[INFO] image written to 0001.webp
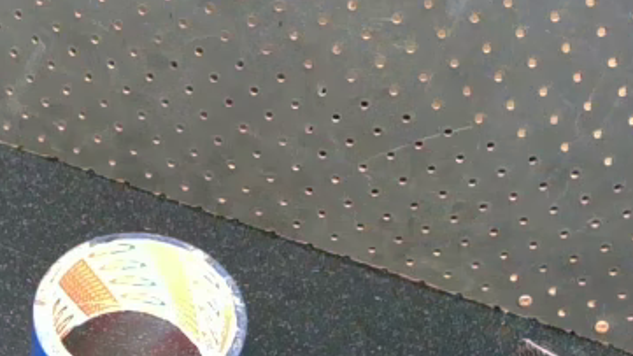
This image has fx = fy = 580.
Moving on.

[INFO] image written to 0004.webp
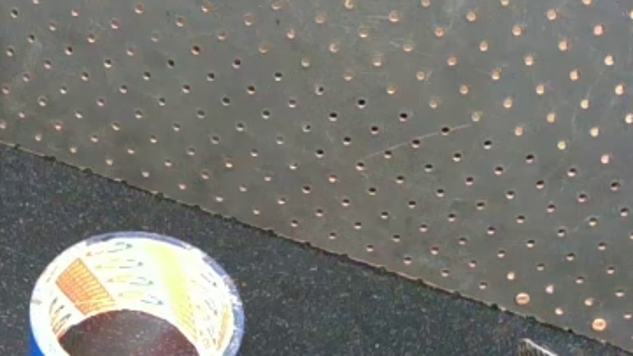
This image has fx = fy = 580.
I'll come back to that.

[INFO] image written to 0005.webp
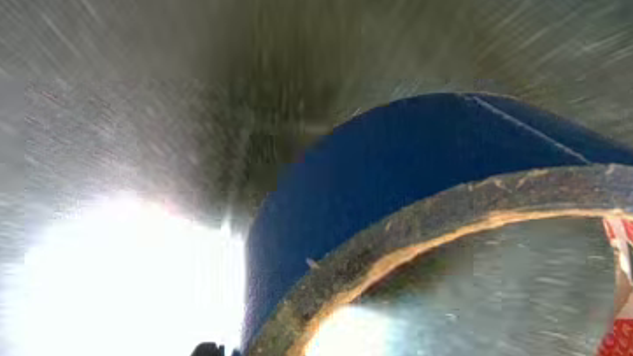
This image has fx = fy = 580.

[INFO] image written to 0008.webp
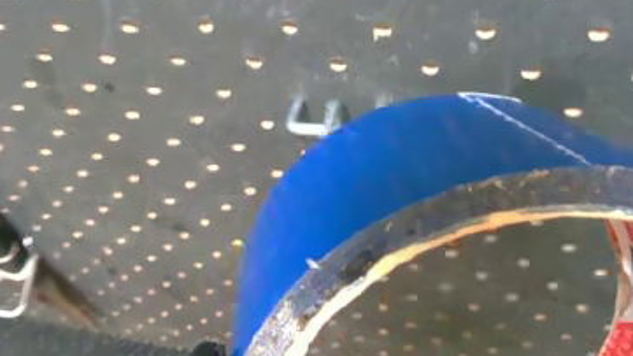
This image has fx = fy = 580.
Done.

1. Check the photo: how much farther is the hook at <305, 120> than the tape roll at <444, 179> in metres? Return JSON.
{"answer_m": 0.121}
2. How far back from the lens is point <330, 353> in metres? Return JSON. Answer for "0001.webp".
{"answer_m": 0.314}
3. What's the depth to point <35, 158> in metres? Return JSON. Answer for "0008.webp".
{"answer_m": 0.240}
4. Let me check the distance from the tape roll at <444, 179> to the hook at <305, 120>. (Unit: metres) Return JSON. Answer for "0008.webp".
{"answer_m": 0.124}
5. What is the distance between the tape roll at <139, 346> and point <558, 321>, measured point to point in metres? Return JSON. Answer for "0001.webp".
{"answer_m": 0.269}
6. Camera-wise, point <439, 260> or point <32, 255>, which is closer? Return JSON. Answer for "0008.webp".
{"answer": "point <439, 260>"}
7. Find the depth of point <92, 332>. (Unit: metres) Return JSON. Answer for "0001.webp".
{"answer_m": 0.273}
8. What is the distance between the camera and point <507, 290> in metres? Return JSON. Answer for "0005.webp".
{"answer_m": 0.184}
